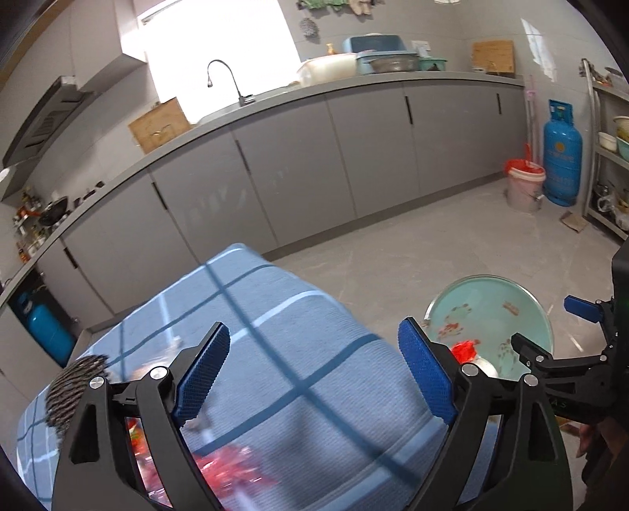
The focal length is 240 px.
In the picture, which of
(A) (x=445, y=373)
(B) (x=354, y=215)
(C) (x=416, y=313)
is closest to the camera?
(A) (x=445, y=373)

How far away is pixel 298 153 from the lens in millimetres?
1002

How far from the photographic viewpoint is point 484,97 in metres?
0.966

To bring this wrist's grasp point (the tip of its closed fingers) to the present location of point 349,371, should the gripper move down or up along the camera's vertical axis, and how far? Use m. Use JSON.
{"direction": "down", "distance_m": 0.064}

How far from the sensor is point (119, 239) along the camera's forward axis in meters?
0.981

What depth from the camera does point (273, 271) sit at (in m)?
0.359

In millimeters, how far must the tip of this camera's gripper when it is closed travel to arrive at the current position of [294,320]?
138

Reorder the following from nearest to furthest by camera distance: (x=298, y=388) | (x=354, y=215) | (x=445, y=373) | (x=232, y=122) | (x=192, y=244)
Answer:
(x=445, y=373), (x=298, y=388), (x=232, y=122), (x=192, y=244), (x=354, y=215)

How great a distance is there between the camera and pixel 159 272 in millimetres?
1138

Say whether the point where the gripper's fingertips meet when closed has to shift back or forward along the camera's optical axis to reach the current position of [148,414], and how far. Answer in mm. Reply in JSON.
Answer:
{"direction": "back", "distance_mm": 85}

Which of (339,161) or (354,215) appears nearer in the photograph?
(339,161)

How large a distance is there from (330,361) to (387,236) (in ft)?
3.468

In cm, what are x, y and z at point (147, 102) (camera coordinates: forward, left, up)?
(107.5, 108.5, 103.2)

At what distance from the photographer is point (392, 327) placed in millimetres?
775

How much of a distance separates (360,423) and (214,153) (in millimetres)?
1061

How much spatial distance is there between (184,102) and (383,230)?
4.857ft

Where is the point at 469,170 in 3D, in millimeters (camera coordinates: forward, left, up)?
(1229, -1000, 553)

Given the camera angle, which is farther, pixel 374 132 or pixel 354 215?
pixel 354 215

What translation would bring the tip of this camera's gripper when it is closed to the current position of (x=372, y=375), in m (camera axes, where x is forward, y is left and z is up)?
(0.054, -0.052, -0.065)

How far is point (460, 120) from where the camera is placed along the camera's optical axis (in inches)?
40.87

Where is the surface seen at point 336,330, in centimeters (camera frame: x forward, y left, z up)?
(23.7, -2.5, -7.3)

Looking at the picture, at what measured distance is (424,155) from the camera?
112.4 cm

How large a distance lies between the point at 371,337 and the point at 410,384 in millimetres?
68

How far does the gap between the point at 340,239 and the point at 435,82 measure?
103.4 cm

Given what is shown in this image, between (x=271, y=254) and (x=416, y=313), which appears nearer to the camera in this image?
(x=416, y=313)

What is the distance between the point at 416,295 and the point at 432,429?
78.4 cm

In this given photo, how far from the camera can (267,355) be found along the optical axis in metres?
0.233
